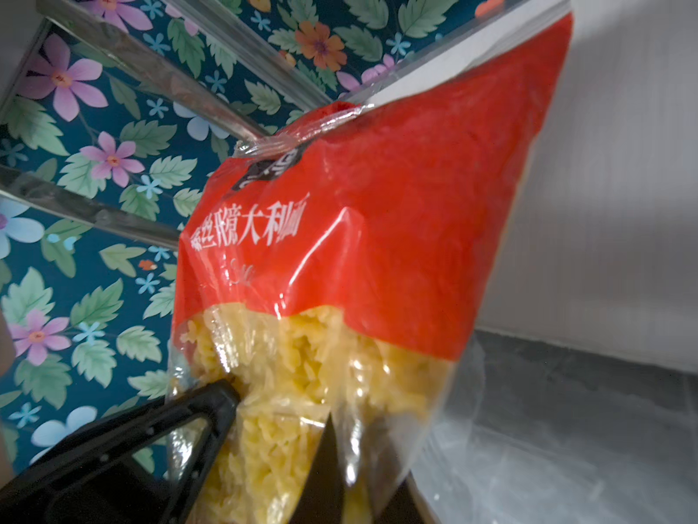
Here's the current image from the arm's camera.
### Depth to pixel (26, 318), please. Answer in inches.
approx. 15.7 inches

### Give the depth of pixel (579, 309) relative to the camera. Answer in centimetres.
approx. 12.1 centimetres

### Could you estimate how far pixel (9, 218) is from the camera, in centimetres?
approx. 37.9 centimetres

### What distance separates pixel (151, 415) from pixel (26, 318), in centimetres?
approx. 44.6 centimetres

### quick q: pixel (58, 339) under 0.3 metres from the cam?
no

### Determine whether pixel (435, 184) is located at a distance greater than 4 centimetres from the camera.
yes

